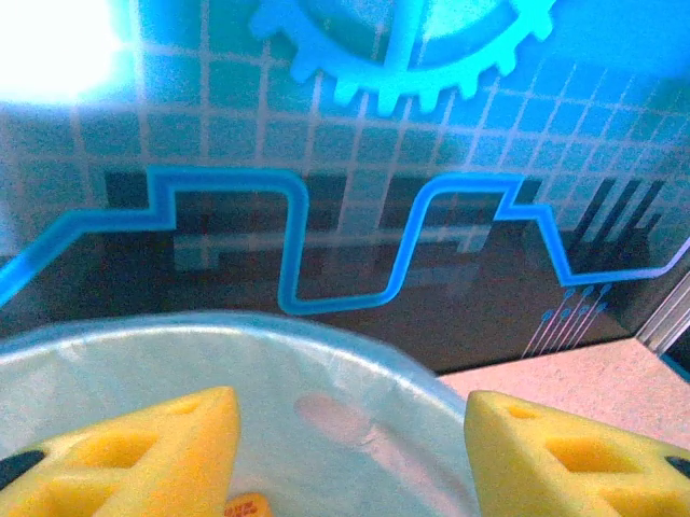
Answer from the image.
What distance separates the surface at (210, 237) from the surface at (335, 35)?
173 mm
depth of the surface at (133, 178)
282 mm
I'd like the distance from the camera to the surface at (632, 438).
67 mm
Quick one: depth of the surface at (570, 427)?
71 mm
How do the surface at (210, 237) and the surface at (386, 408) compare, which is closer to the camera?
The surface at (386, 408)
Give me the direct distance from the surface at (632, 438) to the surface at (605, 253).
559 mm
